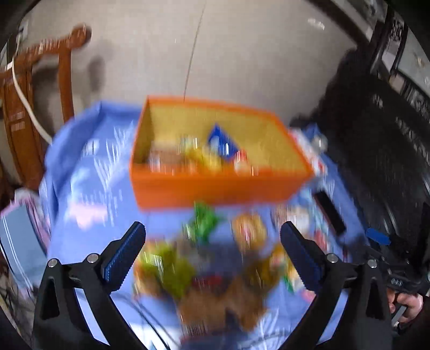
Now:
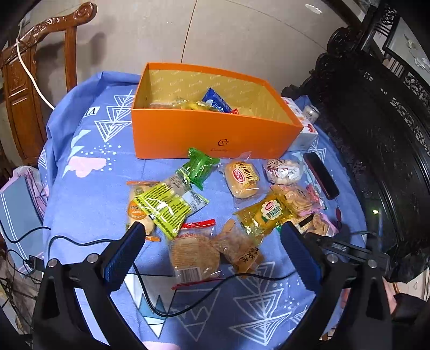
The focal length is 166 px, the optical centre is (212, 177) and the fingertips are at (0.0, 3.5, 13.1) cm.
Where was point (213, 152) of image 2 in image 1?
[219, 201]
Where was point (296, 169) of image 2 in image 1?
[305, 216]
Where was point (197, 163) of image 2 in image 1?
[203, 222]
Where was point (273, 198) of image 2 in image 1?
[281, 252]
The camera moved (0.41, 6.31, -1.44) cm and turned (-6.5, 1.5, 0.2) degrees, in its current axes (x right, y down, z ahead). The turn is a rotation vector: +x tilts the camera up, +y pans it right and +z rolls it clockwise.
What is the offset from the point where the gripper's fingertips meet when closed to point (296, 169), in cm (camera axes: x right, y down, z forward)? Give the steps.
In image 1: (305, 216)
Lens distortion: too large to triangulate
Depth ≈ 31.4 cm
Right of the camera ≈ 17.4 cm
Down from the camera ≈ -1.6 cm
From the fingertips = (right, down, depth) − fingertips = (17.4, -1.6, 31.4) − (0.0, 3.5, 13.1) = (17.4, -5.1, 18.3) cm
Between the fingers? no
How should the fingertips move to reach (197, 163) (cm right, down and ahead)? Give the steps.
In image 1: (203, 222)
Lens distortion: small
Corrected for the turn = (203, 222) rotated by (6.5, -1.5, -0.2) degrees = (199, 202)
Disparity in y = 202 − 163 = 39 px
Pixels from centre = 202 − 177 = 25 px
Depth = (focal length × move down − pixels from centre × move ahead) / disparity = (166 × 6.31 − 25 × (-1.44)) / 39 = (1047.46 − (-36)) / 39 = 1083.46 / 39 = 27.8 cm
Right of the camera = (x − centre x) × depth / focal length = (197 − 212) × 27.8 / 166 = -2.5 cm
Down from the camera = (y − centre y) × depth / focal length = (163 − 177) × 27.8 / 166 = -2.3 cm
From the fingertips = (right, down, depth) − fingertips = (-2.5, -2.3, 27.8) − (0.0, 3.5, 13.1) = (-2.5, -5.8, 14.7) cm
Between the fingers? no
